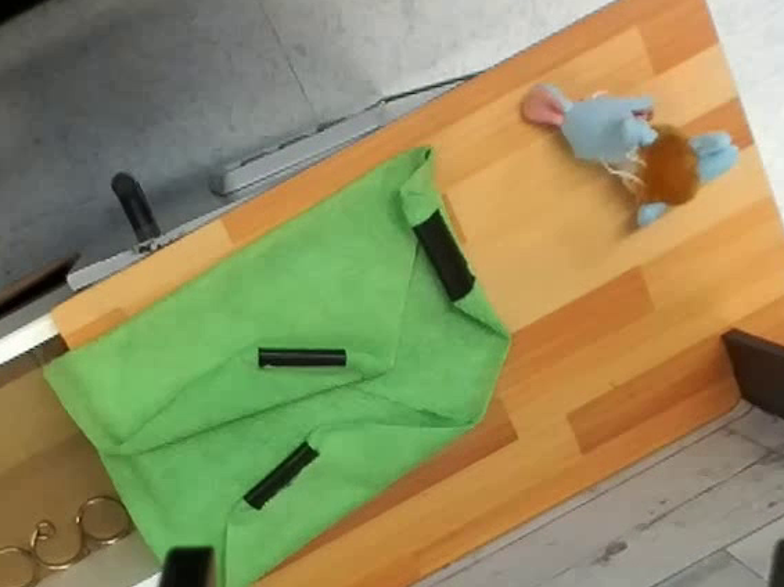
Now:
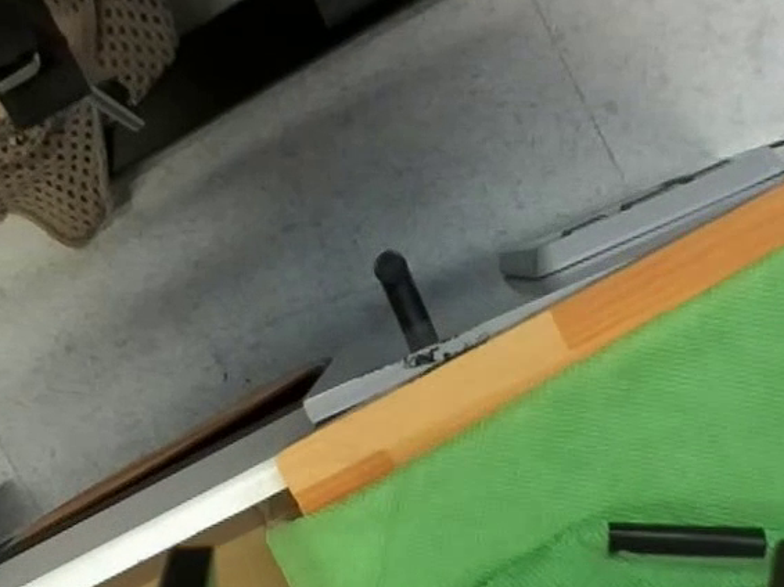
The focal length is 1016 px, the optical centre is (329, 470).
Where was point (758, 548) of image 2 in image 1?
[341, 359]
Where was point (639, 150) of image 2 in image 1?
[323, 85]
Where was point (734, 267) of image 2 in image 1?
[328, 194]
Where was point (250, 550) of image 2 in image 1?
[31, 386]
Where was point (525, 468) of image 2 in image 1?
[210, 317]
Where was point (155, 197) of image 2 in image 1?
out of view
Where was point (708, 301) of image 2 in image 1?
[312, 214]
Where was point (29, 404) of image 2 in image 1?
out of view
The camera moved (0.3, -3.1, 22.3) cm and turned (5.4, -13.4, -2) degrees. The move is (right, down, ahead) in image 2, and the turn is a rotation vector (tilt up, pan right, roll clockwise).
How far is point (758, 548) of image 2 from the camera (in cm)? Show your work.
In image 1: (341, 359)
Lens distortion: small
Without the rotation = (341, 359) rotated by (-5.4, 13.4, 2) degrees = (585, 458)
Disparity in x = 585 - 758 = -173 px
Pixels from centre = 585 - 329 = 256 px
Depth = (focal length * move right - pixels from centre * move ahead) / disparity = (1016 * 0.3 - 256 * 22.3) / (-173) = (304.8 - 5708.8) / (-173) = -5404 / (-173) = 31.2 cm
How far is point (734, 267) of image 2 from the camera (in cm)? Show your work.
In image 1: (328, 194)
Lens distortion: small
Without the rotation = (328, 194) rotated by (-5.4, 13.4, 2) degrees = (576, 293)
Disparity in x = 576 - 734 = -158 px
Pixels from centre = 576 - 329 = 247 px
Depth = (focal length * move right - pixels from centre * move ahead) / disparity = (1016 * 0.3 - 247 * 22.3) / (-158) = (304.8 - 5508.1) / (-158) = -5203.3 / (-158) = 32.9 cm
